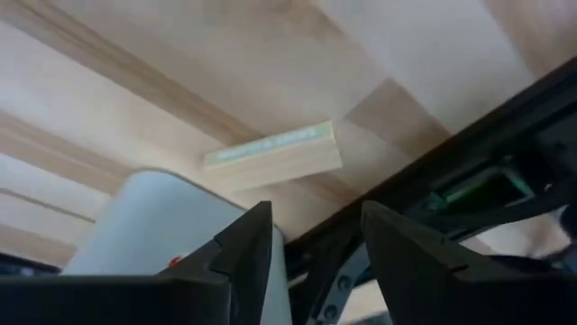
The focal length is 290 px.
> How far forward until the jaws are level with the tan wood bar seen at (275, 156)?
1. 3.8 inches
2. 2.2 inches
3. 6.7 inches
2
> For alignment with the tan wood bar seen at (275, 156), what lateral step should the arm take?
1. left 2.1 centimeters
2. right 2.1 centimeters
1
